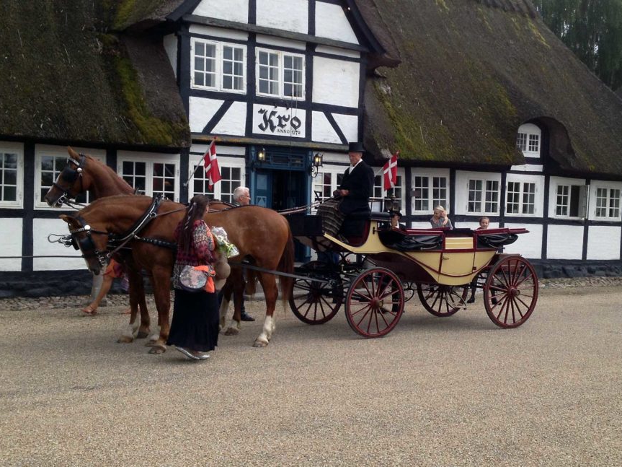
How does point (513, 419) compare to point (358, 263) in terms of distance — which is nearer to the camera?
point (513, 419)

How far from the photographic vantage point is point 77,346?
7824mm

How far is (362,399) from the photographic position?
5848 millimetres

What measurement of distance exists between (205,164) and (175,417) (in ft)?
26.1

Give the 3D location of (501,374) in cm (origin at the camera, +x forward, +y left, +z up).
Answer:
(692, -180, -133)

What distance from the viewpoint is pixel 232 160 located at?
13.7 meters

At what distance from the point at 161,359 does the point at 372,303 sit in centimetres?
269

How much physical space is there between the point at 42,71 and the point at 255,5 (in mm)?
4135

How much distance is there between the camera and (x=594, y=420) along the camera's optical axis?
548 cm

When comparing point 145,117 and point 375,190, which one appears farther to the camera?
point 375,190

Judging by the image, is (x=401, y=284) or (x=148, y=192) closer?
(x=401, y=284)

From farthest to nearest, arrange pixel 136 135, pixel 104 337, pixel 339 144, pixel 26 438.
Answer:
1. pixel 339 144
2. pixel 136 135
3. pixel 104 337
4. pixel 26 438

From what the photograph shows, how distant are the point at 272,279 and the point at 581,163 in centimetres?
1209

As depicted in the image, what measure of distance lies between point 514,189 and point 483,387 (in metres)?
12.8

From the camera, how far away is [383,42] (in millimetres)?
15080

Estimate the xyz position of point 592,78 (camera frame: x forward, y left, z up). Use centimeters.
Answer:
(2211, -849, 468)

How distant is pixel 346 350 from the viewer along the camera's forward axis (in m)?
7.90

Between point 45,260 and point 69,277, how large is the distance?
464 mm

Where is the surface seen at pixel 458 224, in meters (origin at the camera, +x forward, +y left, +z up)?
(17.32, -3.48, 0.22)

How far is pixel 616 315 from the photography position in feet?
37.6

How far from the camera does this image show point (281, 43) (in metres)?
14.1

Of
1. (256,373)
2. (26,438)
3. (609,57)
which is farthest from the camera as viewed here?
(609,57)

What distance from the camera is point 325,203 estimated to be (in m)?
9.07
